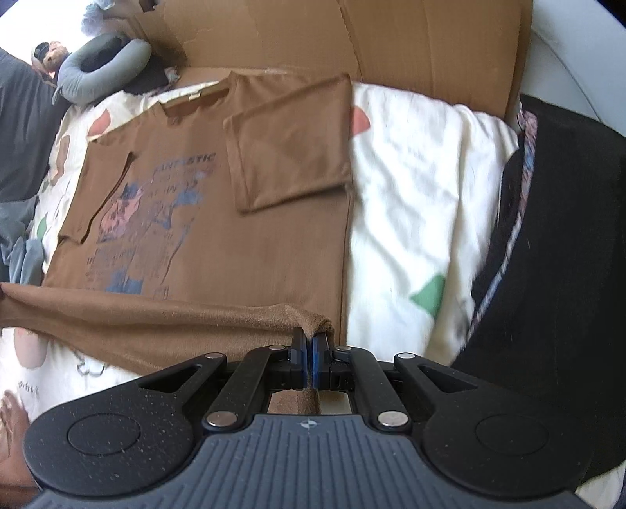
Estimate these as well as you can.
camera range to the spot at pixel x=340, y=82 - 37 cm
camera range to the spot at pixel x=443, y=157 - 28 cm
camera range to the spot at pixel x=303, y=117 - 36 cm
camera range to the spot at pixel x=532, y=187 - 15 cm
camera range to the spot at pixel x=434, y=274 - 23 cm
